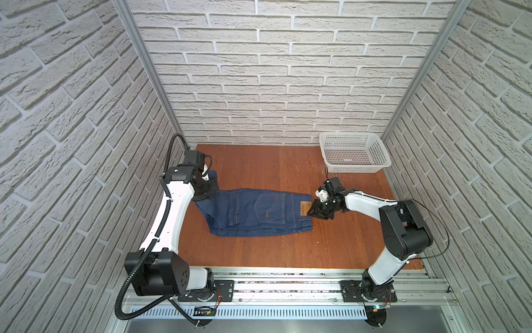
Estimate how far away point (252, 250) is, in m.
0.857
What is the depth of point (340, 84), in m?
0.970
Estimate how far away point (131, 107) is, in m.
0.784
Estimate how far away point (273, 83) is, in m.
0.965
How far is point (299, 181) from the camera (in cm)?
109.7
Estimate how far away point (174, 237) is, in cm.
43.7
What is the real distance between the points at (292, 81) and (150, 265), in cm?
89.2
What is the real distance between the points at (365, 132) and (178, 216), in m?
1.127
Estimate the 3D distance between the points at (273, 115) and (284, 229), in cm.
60.3
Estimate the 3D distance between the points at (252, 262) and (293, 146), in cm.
72.1
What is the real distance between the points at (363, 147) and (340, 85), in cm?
45.1
